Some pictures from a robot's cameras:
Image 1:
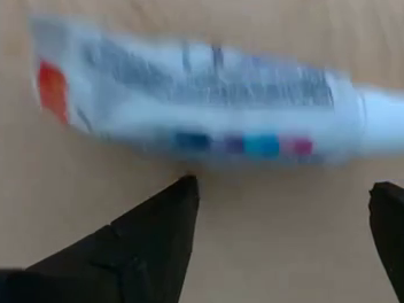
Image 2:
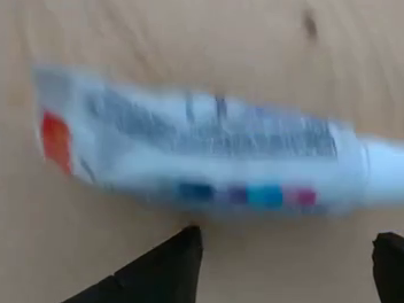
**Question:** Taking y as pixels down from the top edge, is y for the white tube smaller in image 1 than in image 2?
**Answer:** yes

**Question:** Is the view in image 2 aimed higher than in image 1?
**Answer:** yes

